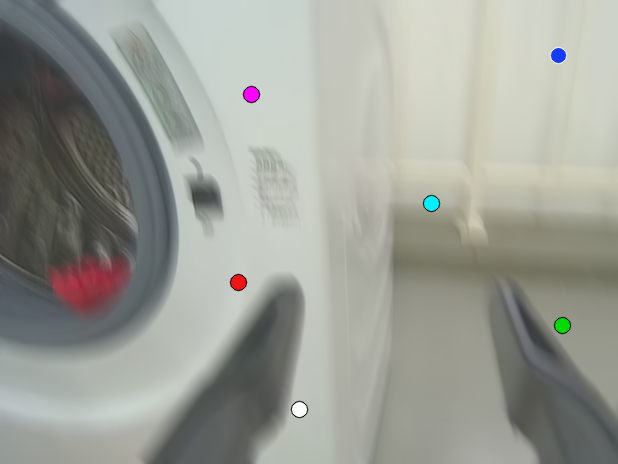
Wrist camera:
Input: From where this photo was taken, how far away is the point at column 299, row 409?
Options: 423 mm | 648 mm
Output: 423 mm
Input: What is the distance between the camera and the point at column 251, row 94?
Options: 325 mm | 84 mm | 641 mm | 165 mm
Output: 325 mm
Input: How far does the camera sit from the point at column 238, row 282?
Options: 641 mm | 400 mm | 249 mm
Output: 400 mm
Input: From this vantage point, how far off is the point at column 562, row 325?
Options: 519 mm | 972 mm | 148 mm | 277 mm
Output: 972 mm
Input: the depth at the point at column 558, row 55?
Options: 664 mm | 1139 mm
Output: 1139 mm
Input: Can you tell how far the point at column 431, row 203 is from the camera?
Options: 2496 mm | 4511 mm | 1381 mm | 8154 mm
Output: 1381 mm
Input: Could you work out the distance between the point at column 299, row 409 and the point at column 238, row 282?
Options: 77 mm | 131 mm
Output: 131 mm
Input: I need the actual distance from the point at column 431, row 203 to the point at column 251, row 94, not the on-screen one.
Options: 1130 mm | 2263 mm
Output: 1130 mm
